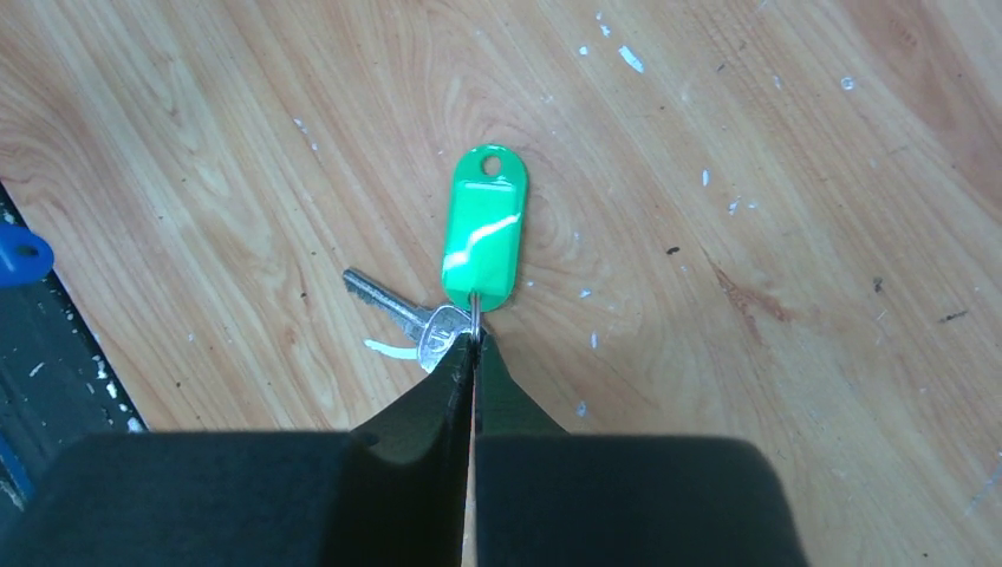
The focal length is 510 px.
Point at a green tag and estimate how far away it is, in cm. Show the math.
Location: (488, 194)
Endpoints: (476, 292), (494, 145)
Apparent size = sqrt((494 - 476)**2 + (292 - 145)**2) = 148 px
Physical size ~ 4.3 cm
Distance = focal length * physical size / apparent size = 510 * 4.3 / 148 = 14.8 cm
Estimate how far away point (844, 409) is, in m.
0.135
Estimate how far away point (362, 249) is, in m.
0.162
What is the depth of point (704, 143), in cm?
13.7
